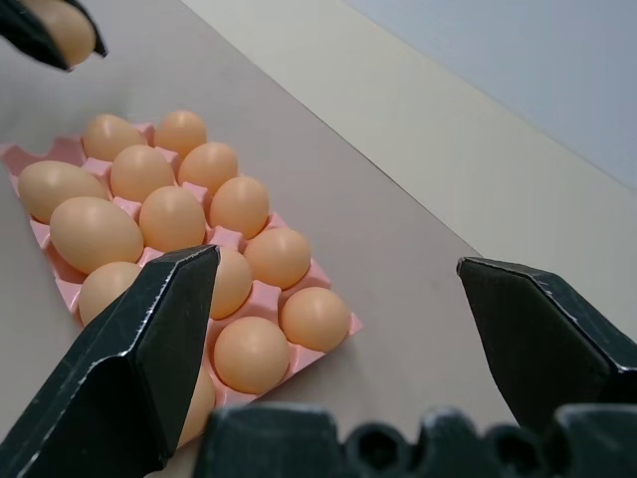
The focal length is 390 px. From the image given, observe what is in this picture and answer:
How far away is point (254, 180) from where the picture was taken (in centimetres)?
27.6

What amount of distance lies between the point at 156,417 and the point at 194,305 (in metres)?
0.024

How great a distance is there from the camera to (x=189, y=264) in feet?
0.261

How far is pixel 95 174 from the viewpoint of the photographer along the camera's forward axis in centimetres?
26.0

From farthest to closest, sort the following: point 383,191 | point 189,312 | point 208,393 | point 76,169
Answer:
point 383,191, point 76,169, point 208,393, point 189,312

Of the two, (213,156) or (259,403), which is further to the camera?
(213,156)

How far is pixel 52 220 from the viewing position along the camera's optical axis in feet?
0.680

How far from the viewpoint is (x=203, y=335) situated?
3.46 inches

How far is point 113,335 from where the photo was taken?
59 mm

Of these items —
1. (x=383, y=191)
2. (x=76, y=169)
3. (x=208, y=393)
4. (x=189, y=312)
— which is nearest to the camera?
(x=189, y=312)

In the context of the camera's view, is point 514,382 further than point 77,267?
No

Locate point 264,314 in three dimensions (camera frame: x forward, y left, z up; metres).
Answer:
(0.222, 0.028, -0.043)

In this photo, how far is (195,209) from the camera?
245mm

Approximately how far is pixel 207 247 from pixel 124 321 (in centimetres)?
3.7

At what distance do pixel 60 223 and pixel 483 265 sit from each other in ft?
0.680

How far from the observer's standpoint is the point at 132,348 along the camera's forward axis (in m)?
0.057

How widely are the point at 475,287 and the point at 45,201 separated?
0.241 metres

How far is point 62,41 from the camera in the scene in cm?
25.3

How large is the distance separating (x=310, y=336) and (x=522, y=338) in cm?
15.2

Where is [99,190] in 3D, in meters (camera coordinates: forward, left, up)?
(0.252, 0.139, 0.031)

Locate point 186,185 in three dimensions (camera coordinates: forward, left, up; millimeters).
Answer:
(277, 90, 37)

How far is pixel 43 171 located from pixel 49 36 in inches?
3.45

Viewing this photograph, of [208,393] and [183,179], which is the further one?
[183,179]
